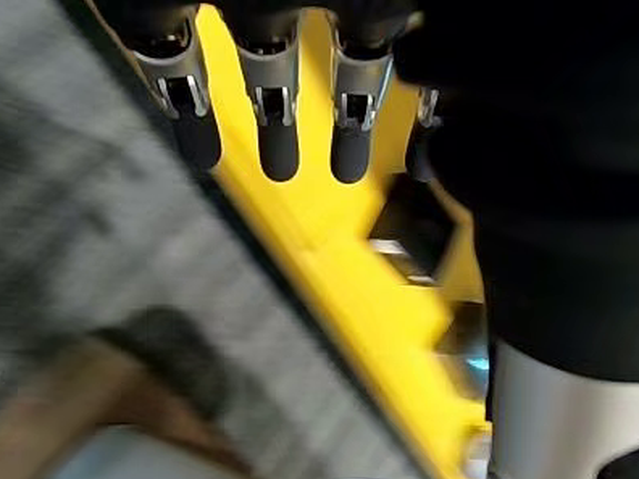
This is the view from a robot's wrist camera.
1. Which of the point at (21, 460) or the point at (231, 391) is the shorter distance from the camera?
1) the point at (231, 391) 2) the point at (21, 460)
2) the point at (21, 460)
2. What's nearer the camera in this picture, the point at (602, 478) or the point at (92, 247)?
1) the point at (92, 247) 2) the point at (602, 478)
2) the point at (602, 478)
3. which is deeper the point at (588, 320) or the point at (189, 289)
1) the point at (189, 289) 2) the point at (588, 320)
1) the point at (189, 289)
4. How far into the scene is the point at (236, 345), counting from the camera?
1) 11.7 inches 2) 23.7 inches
2) 23.7 inches
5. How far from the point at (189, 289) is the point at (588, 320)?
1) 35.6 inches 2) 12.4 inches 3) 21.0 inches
3) 21.0 inches
